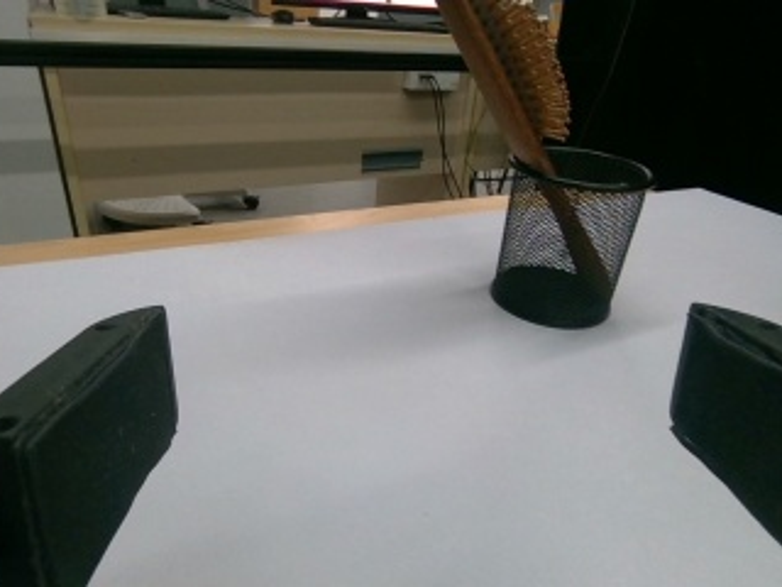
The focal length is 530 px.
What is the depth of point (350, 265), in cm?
41.2
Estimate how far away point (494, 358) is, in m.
0.314
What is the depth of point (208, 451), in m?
0.234
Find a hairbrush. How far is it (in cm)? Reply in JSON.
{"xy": [499, 30], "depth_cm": 27.9}
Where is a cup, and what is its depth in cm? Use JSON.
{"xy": [575, 211], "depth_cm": 31.0}
